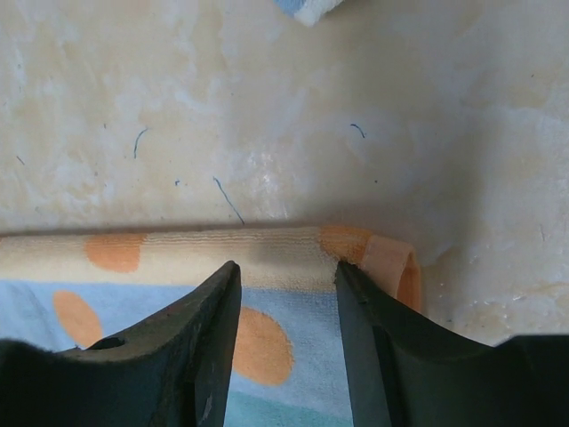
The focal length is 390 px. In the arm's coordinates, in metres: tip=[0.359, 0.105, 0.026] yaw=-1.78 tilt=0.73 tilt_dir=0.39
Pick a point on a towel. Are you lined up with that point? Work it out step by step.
Towel: pixel (51, 291)
Where the gripper would land if lowered straight down: (293, 267)
Gap right in the image ≈ -0.177 m
Gap up in the image ≈ -0.055 m
Image right, in the arm's axes = (cos(yaw), sin(yaw)) = (cos(-1.78), sin(-1.78)) = (-0.208, -0.978)
Image up, in the arm's axes = (-sin(yaw), cos(yaw)) = (0.978, -0.208)
Move = gap right × image right + gap up × image up = -0.177 × (-0.208, -0.978) + (-0.055) × (0.978, -0.208) = (-0.017, 0.185) m
New position = tip + move = (0.359, 0.105) + (-0.017, 0.185) = (0.342, 0.290) m
Length of the move = √((-0.017)² + 0.185²) = 0.186 m
Lined up (within 0.02 m)? 0.186 ≥ 0.02, so no
